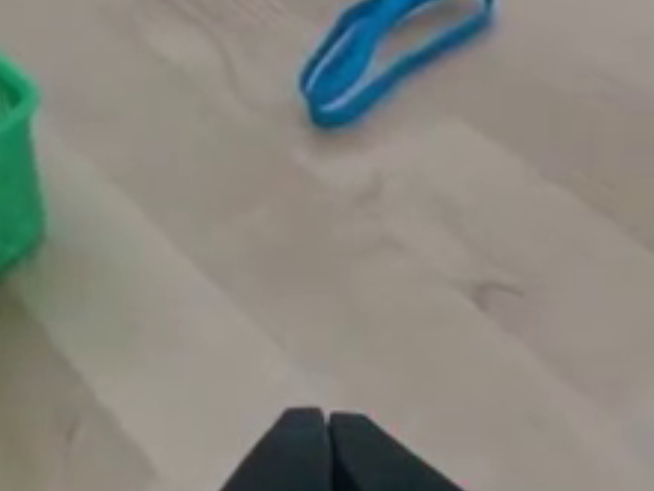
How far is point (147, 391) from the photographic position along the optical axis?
0.841 feet

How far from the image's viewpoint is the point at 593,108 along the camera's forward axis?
0.991ft

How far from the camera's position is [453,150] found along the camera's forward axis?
0.978 ft

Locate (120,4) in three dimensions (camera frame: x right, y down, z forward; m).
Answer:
(-0.079, -0.091, 0.362)

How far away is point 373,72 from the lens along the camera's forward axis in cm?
32.2

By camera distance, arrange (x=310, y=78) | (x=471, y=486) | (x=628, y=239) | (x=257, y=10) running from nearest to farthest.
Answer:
1. (x=471, y=486)
2. (x=628, y=239)
3. (x=310, y=78)
4. (x=257, y=10)

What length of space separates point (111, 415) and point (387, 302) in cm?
8.1

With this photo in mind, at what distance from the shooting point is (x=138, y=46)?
1.136ft

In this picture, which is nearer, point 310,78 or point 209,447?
point 209,447

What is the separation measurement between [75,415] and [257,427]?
0.050 m

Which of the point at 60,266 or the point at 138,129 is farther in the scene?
the point at 138,129

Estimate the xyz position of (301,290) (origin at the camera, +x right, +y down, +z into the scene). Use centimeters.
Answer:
(-0.8, 1.3, 27.2)

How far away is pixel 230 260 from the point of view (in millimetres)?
281

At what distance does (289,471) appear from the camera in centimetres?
8.6

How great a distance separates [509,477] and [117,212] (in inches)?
5.66

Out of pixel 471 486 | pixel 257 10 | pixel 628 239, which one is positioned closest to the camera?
pixel 471 486

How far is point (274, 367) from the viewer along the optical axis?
10.12 inches

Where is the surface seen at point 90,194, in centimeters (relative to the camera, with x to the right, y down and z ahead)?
(-7.6, -1.6, 30.4)

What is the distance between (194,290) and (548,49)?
0.462ft

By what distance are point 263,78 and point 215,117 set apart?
0.023 m

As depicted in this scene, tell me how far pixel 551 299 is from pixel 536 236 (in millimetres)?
22

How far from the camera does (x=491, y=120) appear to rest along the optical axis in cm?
30.4
